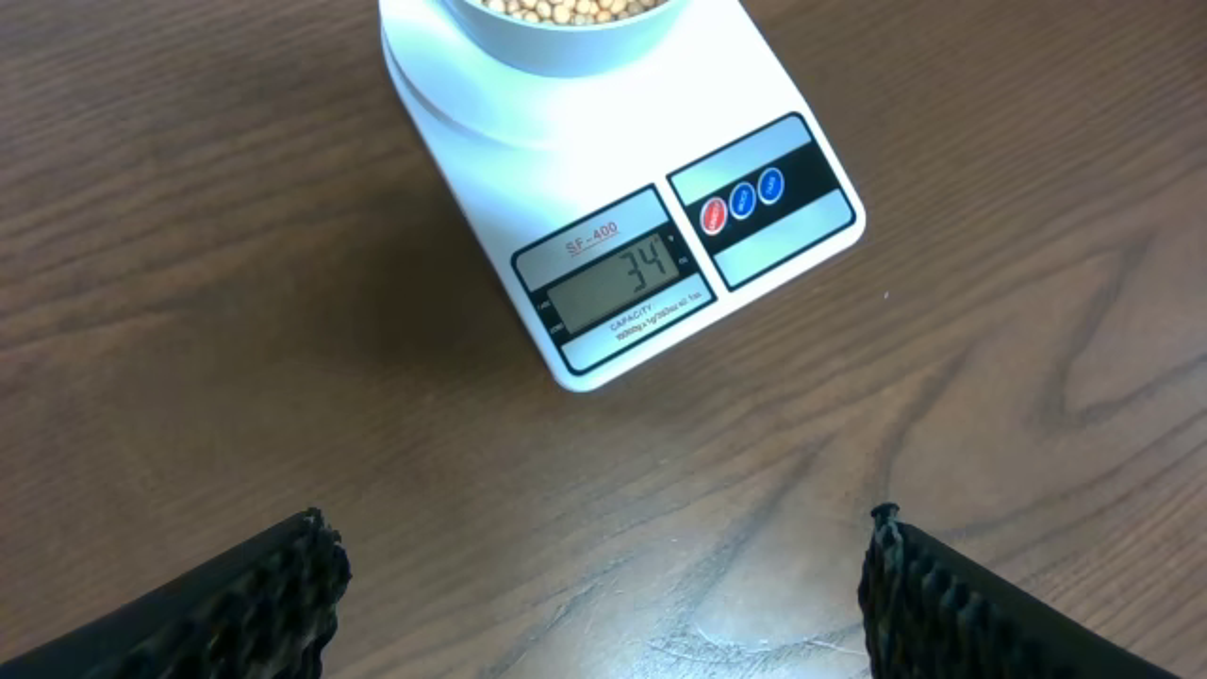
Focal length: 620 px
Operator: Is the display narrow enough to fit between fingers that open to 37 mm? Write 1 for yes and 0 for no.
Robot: 1
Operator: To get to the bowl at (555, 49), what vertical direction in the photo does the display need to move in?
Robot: Up.
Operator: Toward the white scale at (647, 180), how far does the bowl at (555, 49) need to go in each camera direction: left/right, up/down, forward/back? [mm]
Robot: Right by 34 mm, down by 33 mm, forward by 45 mm.
